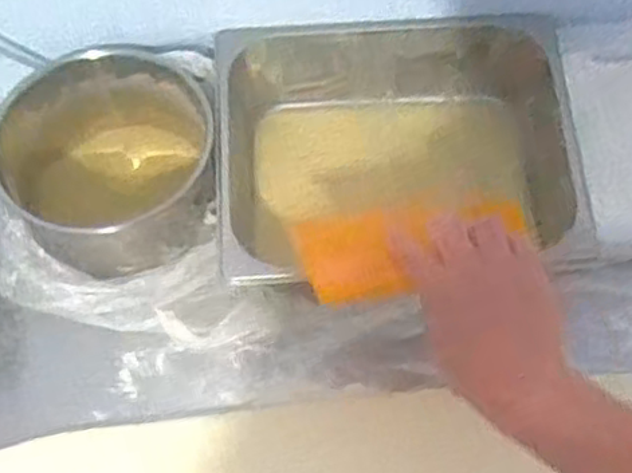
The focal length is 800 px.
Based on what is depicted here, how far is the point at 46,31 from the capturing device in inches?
30.75

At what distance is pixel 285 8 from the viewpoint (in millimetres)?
786

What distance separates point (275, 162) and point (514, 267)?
0.33 m

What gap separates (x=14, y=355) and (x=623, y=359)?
0.58 meters

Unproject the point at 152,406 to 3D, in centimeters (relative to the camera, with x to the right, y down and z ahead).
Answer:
(-14.9, 15.5, 72.2)

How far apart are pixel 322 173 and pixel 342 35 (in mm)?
133

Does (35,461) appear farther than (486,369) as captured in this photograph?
Yes

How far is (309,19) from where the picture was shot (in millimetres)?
790

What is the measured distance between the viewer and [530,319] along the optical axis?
52.7 centimetres

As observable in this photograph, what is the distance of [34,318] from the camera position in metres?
0.79

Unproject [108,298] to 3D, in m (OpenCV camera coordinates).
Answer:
(-0.186, 0.056, 0.719)

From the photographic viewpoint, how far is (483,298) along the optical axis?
548 mm

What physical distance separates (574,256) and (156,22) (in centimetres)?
45.3

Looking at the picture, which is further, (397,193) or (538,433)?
(397,193)

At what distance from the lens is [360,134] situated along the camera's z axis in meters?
0.83

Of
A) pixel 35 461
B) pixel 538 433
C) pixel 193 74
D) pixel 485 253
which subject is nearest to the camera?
pixel 538 433

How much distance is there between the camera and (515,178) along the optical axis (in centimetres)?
78.0

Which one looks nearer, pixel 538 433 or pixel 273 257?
pixel 538 433

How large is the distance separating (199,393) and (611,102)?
0.50 m

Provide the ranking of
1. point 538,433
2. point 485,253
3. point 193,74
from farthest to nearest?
1. point 193,74
2. point 485,253
3. point 538,433

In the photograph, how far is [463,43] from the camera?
785mm

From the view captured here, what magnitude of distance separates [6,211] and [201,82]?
0.21 metres

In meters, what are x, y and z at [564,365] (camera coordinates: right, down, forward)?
(0.160, 0.083, 0.505)
